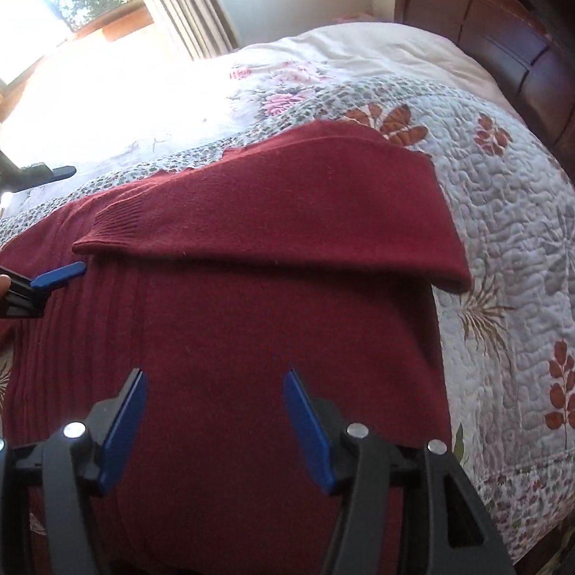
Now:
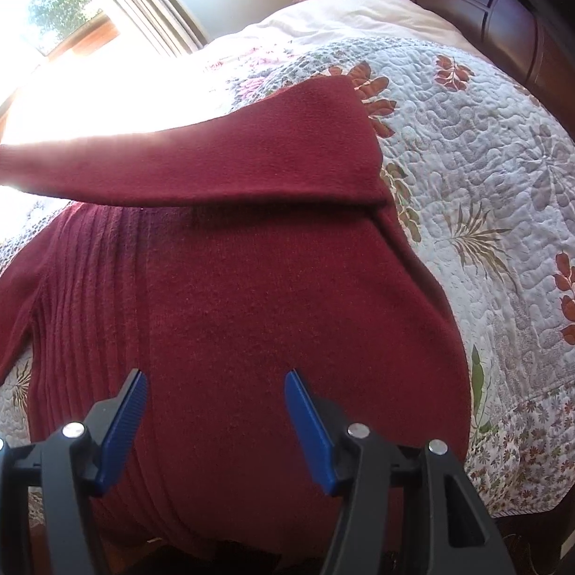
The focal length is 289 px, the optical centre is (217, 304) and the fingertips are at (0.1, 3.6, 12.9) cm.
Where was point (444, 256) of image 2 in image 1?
[449, 328]
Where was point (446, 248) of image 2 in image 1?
[452, 320]
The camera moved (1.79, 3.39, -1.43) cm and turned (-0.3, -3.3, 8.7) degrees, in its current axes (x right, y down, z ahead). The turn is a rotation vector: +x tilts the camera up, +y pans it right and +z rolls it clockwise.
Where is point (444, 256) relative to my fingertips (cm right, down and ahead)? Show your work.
In image 1: (449, 328)
Lens distortion: too large to triangulate
Depth ≈ 21.6 cm
Right of the camera ≈ 22.4 cm
Down from the camera ≈ -4.8 cm
Offset = (right, down, depth) - fingertips = (22.4, -4.8, 21.6) - (0.1, 3.6, 12.9) = (22.3, -8.4, 8.7) cm
Between the fingers? no
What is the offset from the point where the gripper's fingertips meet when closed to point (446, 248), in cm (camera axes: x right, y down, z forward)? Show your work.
In image 1: (452, 320)
Lens distortion: too large to triangulate
Depth ≈ 21.9 cm
Right of the camera ≈ 23.1 cm
Down from the camera ≈ -5.7 cm
Offset = (right, down, depth) - fingertips = (23.1, -5.7, 21.9) - (0.1, 3.6, 12.9) = (23.0, -9.3, 9.0) cm
Between the fingers? no
